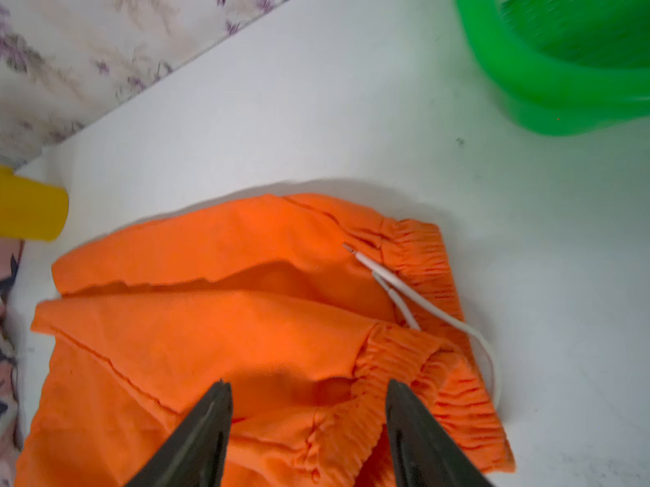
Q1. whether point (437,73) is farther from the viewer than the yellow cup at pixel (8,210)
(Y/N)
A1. N

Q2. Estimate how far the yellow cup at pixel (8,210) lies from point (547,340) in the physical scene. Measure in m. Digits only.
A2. 0.614

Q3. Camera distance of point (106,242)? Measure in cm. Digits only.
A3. 32.9

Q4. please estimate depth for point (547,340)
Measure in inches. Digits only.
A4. 7.2

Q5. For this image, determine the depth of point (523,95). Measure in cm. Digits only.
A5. 12.8

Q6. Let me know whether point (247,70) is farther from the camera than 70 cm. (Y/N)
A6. N

